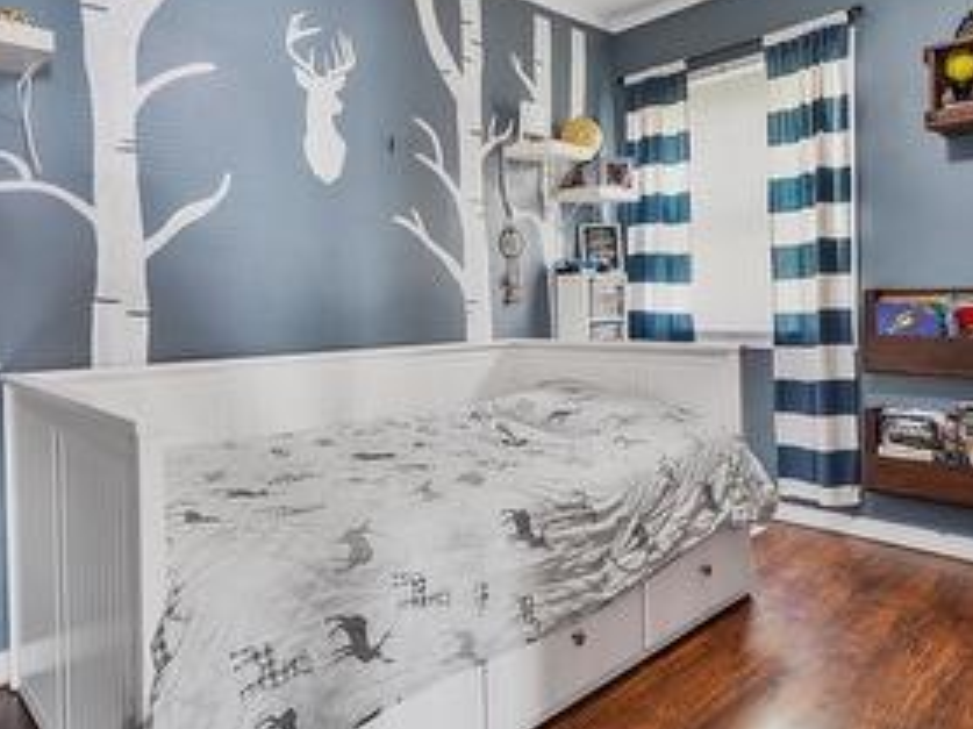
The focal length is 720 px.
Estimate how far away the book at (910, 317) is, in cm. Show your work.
Edges: (872, 316), (948, 318)
Physical size ≈ 28.5 cm
Size in the image = √((948 - 872)² + (318 - 316)²) = 76 px
Distance from the camera = focal length × physical size / size in the image = 720 × 28.5 / 76 = 270.0 cm
